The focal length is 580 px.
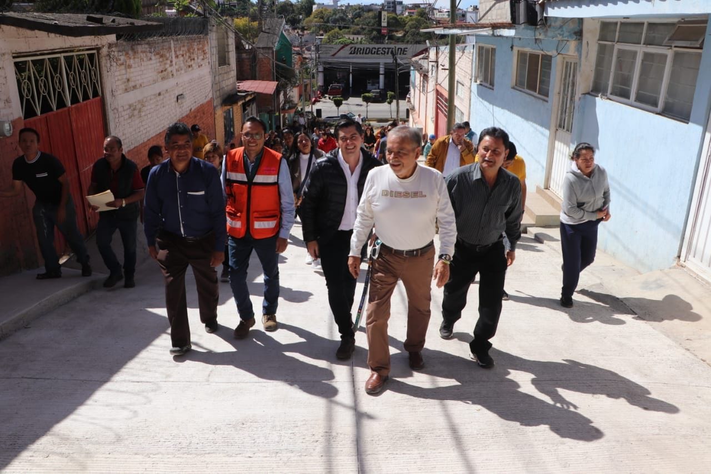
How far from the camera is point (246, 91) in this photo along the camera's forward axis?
21281 mm

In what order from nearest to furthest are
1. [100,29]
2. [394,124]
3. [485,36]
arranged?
[100,29] → [485,36] → [394,124]

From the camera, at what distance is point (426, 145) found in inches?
388

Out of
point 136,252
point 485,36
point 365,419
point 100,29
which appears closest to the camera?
point 365,419

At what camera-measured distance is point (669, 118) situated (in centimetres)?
656

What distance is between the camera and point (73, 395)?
3.67 metres

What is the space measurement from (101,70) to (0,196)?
329cm

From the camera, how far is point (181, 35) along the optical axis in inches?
523

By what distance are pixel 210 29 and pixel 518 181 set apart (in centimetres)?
1441

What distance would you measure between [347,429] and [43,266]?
15.1 feet

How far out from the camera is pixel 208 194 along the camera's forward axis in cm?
413

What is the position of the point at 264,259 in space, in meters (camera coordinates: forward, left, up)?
(4.54, 0.71, -0.18)

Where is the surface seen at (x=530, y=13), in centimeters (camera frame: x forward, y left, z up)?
(939, -282, 360)

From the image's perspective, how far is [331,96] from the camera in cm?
5878

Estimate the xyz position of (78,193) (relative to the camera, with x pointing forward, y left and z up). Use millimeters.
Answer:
(7562, 3597, 569)

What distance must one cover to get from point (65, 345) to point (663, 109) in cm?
679

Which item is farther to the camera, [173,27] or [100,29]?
[173,27]

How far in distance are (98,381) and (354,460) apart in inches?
73.9

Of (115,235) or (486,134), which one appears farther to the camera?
(115,235)

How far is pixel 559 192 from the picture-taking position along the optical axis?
10.4 metres

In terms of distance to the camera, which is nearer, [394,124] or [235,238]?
[235,238]

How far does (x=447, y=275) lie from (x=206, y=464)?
5.95 ft

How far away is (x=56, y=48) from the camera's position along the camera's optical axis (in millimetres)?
7004
